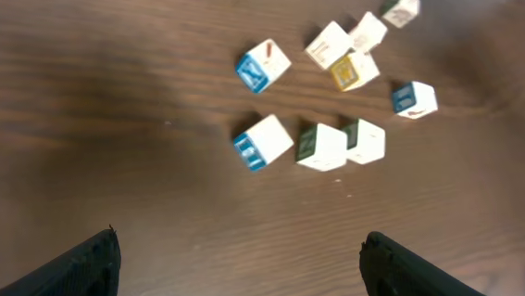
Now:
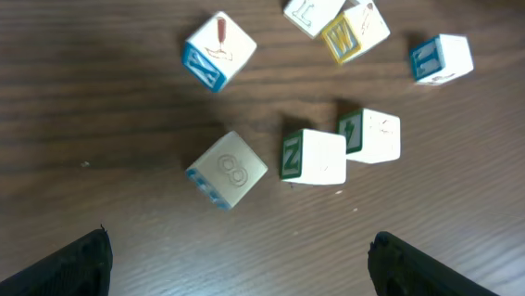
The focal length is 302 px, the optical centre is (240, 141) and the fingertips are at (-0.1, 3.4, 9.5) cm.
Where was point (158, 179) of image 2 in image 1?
[213, 144]
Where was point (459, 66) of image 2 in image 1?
[426, 104]
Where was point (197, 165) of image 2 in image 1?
[247, 132]
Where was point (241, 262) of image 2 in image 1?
[263, 215]
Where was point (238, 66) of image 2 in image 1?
[276, 76]
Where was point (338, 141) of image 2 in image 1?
[341, 136]
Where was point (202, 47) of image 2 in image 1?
[256, 57]
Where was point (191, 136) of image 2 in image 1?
[237, 119]
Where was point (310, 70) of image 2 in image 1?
[321, 92]
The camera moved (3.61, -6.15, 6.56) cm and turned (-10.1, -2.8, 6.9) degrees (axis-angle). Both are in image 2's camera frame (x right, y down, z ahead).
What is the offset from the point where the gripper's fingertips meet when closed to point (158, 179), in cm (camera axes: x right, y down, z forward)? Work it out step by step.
In image 1: (213, 144)
Lens distortion: small
Corrected for the turn = (213, 144) rotated by (10.1, 2.8, -6.9) degrees = (225, 93)
Disparity in y = 93 - 179 = -86 px
Pixels from centre = 93 - 141 = -48 px
Depth = (focal length * move down - pixels from centre * move ahead) / disparity = (302 * (-6.15) - (-48) * 6.56) / (-86) = (-1857.3 - (-314.88)) / (-86) = -1542.42 / (-86) = 17.9 cm
Right of the camera = (x - centre x) * depth / focal length = (158 - 240) * 17.9 / 302 = -4.9 cm
Down from the camera = (y - centre y) * depth / focal length = (179 - 141) * 17.9 / 302 = 2.3 cm
From the fingertips = (right, down, depth) - fingertips = (-4.9, 2.3, 17.9) - (-0.1, 3.4, 9.5) = (-4.8, -1.1, 8.4) cm
If I closed now, would that point be between the fingertips? no
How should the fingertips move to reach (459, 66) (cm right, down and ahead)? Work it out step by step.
In image 1: (426, 104)
Lens distortion: small
Corrected for the turn = (426, 104) rotated by (10.1, 2.8, -6.9) degrees = (447, 21)
Disparity in y = 21 - 66 = -45 px
Pixels from centre = 21 - 141 = -120 px
Depth = (focal length * move down - pixels from centre * move ahead) / disparity = (302 * (-6.15) - (-120) * 6.56) / (-45) = (-1857.3 - (-787.2)) / (-45) = -1070.1 / (-45) = 23.8 cm
Right of the camera ~ 17.5 cm
Down from the camera ~ -6.0 cm
From the fingertips = (right, down, depth) - fingertips = (17.5, -6.0, 23.8) - (-0.1, 3.4, 9.5) = (17.6, -9.4, 14.3) cm
If I closed now, would that point be between the fingertips? no
